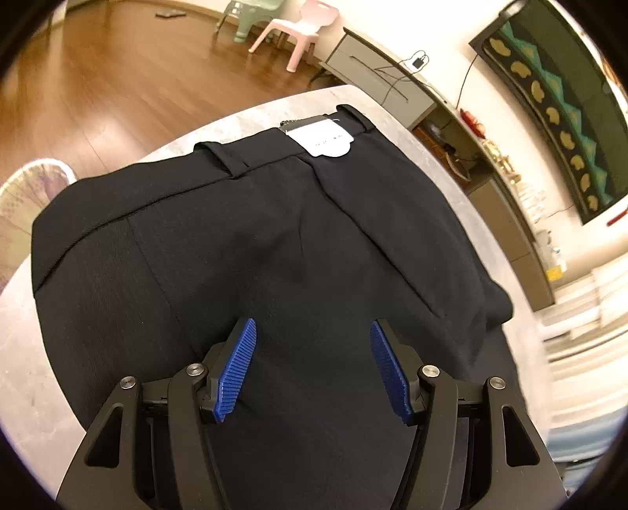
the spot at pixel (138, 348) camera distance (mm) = 92
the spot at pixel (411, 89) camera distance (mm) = 1003
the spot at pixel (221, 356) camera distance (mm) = 83
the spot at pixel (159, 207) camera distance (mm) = 126
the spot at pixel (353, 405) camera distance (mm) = 133
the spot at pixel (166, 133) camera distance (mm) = 673
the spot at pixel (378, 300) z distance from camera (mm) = 173
